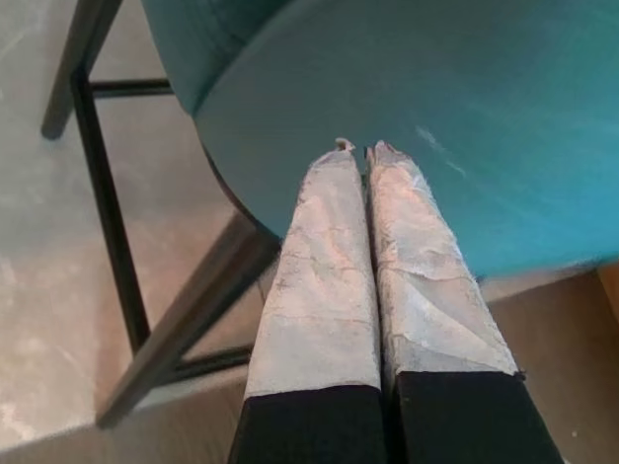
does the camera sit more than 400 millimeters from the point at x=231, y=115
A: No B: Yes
A: No
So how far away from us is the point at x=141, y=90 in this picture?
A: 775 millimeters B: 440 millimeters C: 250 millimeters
A: 775 millimeters
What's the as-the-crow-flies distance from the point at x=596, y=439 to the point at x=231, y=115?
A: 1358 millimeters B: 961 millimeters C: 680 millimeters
B: 961 millimeters
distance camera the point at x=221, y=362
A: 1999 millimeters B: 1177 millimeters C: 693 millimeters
C: 693 millimeters
